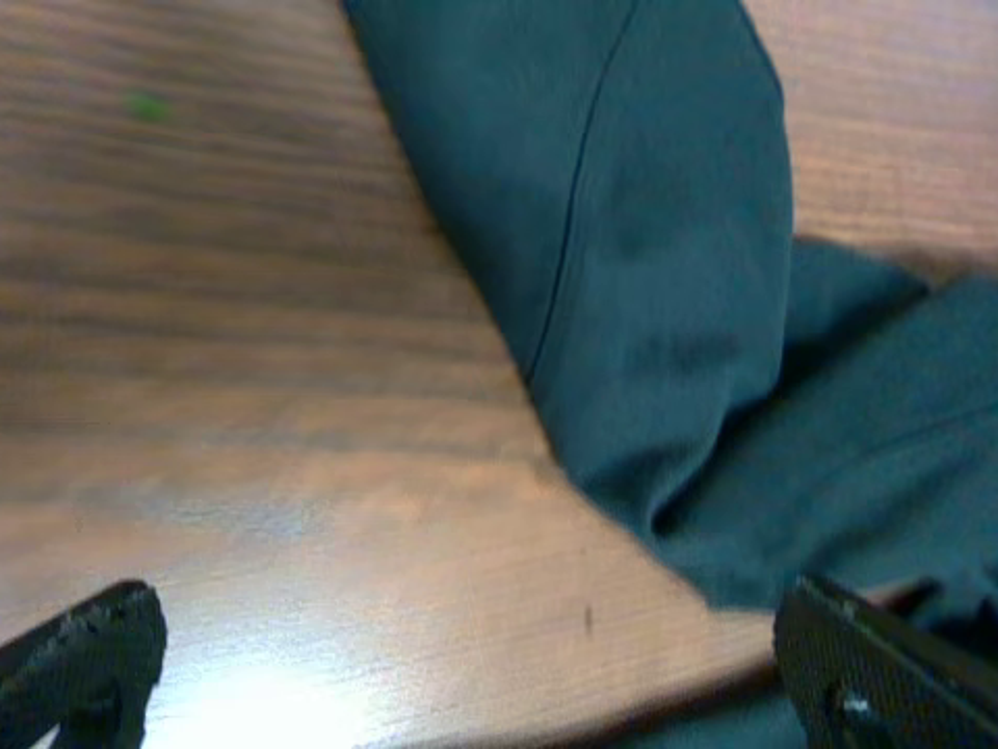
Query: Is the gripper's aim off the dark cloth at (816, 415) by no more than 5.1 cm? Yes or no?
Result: no
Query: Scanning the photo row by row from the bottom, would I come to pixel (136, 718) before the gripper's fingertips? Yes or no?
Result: yes
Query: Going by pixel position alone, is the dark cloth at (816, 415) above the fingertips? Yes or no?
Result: yes
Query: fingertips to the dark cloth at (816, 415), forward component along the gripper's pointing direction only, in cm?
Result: around 12.9 cm
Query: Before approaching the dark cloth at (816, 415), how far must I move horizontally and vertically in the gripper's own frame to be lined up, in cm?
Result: right by 11.7 cm, then down by 4.1 cm
